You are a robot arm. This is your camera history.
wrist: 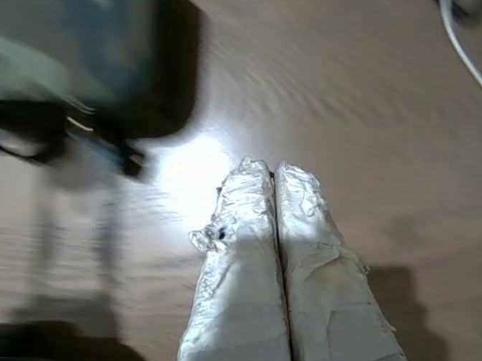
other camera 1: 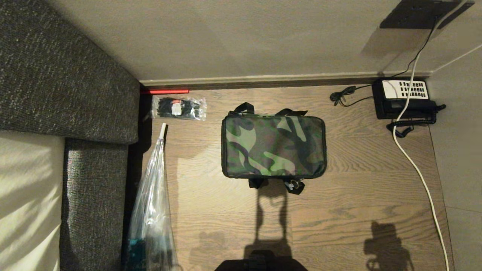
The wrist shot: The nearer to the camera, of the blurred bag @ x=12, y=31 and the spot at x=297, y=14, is the blurred bag @ x=12, y=31.
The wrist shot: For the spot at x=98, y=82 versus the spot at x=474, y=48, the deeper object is the spot at x=474, y=48.
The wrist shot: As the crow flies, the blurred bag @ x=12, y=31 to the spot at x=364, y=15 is 43.7 cm.
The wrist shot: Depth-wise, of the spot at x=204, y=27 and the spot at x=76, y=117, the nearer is the spot at x=76, y=117.
